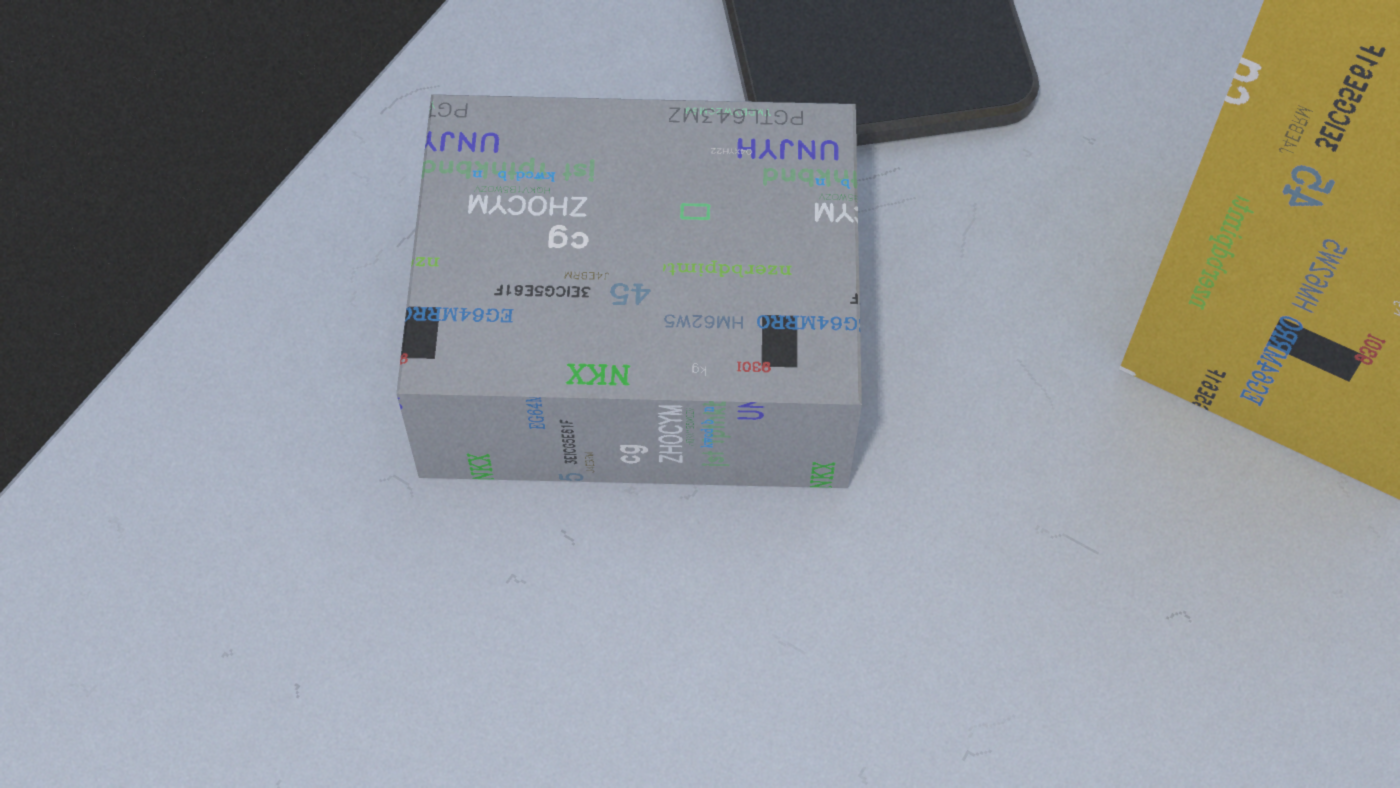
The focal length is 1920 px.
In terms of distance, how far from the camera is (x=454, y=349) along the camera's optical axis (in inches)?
16.77

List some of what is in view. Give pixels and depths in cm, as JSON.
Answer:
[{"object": "box", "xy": [635, 292], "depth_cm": 43.4}]

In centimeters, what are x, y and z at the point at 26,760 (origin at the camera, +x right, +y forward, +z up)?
(-14.8, 42.3, -8.1)

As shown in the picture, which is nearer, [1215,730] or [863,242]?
[1215,730]

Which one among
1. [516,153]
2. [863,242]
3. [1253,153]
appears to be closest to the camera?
[1253,153]

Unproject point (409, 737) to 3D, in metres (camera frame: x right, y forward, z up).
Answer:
(-0.065, 0.426, -0.076)

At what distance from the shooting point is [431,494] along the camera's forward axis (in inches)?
17.93

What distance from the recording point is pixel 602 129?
456 mm

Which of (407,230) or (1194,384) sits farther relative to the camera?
(407,230)

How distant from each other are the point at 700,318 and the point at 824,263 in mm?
32

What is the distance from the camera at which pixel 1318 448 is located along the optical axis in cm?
45.6

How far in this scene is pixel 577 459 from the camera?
44.7 centimetres

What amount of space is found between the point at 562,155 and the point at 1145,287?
15.2cm

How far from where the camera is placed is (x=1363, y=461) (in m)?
0.451

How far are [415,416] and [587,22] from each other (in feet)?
0.485

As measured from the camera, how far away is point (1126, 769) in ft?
1.389

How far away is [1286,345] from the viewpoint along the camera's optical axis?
0.431m

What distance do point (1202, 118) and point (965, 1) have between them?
7.1cm
